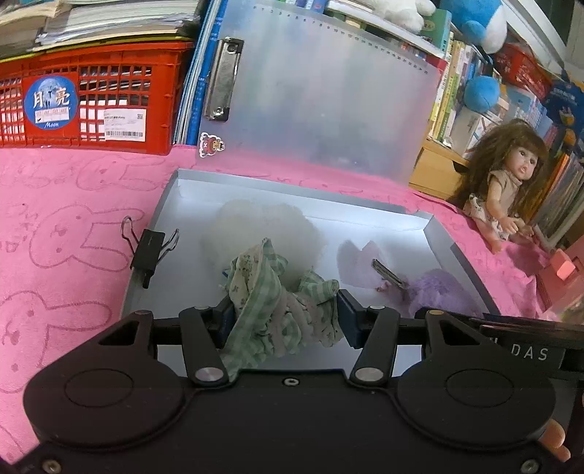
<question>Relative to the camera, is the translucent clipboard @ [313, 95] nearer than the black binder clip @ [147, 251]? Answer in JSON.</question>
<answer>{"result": false}</answer>
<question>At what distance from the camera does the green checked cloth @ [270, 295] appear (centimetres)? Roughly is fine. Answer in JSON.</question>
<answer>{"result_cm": 13}</answer>
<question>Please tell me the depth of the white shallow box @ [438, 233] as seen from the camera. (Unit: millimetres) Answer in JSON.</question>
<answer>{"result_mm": 301}</answer>
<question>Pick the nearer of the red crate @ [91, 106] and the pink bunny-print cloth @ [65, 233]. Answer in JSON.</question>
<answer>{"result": "pink bunny-print cloth"}</answer>
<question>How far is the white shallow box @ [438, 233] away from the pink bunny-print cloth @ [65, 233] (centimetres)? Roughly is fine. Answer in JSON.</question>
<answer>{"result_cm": 39}</answer>
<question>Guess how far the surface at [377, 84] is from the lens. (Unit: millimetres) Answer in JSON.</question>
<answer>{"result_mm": 327}</answer>
